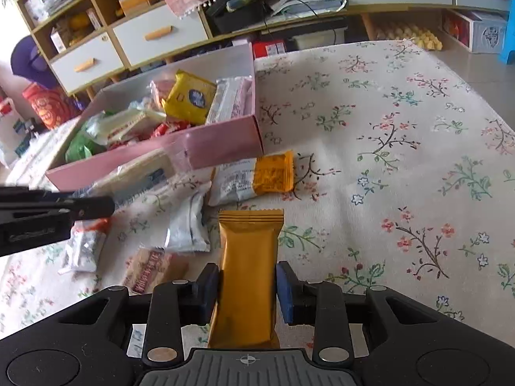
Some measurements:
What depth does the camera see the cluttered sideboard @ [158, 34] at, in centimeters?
94.1 cm

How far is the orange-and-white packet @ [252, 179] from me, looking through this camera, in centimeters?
22.4 cm

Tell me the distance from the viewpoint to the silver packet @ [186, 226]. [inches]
8.4 in

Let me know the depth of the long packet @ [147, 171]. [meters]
0.226 m

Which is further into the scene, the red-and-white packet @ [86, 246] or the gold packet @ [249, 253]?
the red-and-white packet

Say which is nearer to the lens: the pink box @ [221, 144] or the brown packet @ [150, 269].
the brown packet

